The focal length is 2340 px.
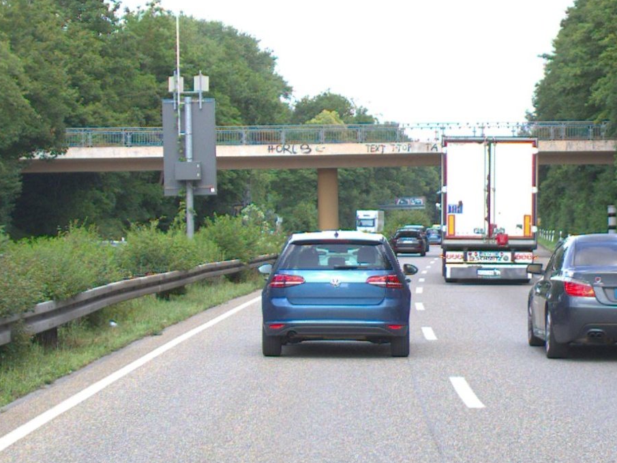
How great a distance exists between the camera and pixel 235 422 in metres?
19.0

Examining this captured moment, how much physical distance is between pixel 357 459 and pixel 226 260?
119 ft

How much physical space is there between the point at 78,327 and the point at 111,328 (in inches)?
238

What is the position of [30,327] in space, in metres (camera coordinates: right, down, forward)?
(-2.71, 0.93, 22.83)

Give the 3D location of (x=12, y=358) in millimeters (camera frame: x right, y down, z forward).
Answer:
(-2919, 1246, 23062)

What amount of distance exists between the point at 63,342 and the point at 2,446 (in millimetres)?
10624

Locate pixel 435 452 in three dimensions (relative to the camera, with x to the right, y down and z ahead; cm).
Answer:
(90, 156, 1657)

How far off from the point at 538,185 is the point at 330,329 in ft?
122

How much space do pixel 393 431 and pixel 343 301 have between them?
25.0ft

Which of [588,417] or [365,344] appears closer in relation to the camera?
[588,417]

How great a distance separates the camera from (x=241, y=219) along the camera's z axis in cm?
6115

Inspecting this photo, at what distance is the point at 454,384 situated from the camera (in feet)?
77.6

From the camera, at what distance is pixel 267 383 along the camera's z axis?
23.8 m

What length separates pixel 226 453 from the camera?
16.4 m

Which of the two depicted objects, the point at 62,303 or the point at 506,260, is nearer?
the point at 62,303

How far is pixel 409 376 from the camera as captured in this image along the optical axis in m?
24.9

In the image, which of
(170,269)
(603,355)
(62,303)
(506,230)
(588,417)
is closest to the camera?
(588,417)

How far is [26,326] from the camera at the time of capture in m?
22.7

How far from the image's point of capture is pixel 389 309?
84.6 feet

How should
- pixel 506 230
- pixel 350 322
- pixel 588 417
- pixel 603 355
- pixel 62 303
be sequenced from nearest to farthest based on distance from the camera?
pixel 588 417 → pixel 62 303 → pixel 350 322 → pixel 603 355 → pixel 506 230

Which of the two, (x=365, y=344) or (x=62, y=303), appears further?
(x=365, y=344)

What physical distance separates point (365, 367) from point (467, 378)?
2.17 m

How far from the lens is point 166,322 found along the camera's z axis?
36823 mm
